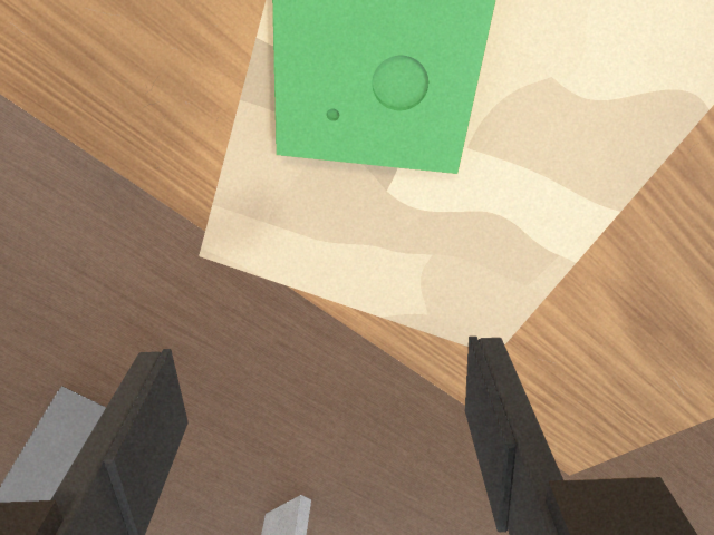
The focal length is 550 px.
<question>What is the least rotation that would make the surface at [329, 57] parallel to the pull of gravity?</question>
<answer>90°</answer>
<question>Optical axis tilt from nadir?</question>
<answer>40°</answer>
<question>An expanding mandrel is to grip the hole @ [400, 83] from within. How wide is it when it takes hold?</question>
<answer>3 cm</answer>
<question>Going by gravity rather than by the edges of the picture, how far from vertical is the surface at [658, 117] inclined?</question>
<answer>90°</answer>
